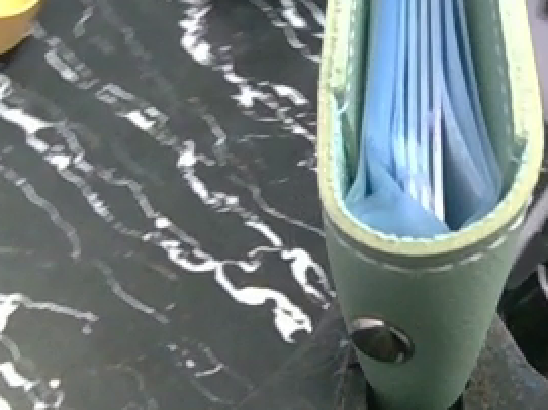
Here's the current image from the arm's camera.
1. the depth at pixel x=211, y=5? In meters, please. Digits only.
0.689
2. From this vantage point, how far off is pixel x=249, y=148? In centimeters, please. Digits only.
61.9
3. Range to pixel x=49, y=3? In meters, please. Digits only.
0.619
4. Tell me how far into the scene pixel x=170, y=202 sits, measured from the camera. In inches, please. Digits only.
22.2
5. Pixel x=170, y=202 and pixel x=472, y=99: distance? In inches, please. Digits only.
18.7
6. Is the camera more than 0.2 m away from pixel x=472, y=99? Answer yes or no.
no
